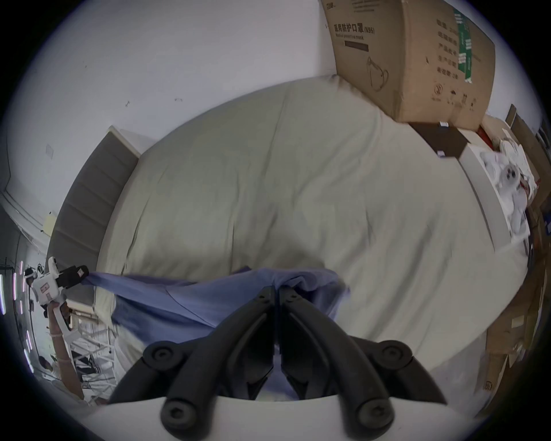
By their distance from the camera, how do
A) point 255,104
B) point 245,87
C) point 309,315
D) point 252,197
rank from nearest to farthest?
point 309,315 → point 252,197 → point 255,104 → point 245,87

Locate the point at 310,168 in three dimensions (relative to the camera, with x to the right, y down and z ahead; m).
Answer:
(0.078, -0.118, 0.349)

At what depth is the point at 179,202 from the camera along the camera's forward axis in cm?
43.6

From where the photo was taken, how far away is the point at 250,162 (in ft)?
1.36

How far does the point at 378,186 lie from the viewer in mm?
284

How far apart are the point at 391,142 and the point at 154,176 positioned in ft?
2.96

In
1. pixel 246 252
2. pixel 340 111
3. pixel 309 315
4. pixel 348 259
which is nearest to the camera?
pixel 309 315

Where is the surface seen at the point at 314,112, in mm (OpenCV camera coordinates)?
(128, -358, 455)

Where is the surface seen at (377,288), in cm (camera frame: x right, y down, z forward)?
(16.1, 10.6, 21.1)

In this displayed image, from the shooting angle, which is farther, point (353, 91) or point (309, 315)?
point (353, 91)

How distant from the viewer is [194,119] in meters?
0.80

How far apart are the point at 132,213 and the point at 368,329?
86.5 centimetres

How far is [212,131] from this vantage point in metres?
0.59

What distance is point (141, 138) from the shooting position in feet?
2.84

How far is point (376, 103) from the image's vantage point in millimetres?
418

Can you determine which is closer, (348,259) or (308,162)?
(348,259)

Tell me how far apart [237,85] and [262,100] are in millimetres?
282

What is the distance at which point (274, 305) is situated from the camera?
84mm

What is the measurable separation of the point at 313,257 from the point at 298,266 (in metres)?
0.03

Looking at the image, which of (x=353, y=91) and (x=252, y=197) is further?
(x=353, y=91)

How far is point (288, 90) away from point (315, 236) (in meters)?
0.73

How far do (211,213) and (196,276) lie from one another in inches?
5.93

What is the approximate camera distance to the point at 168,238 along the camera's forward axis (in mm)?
386
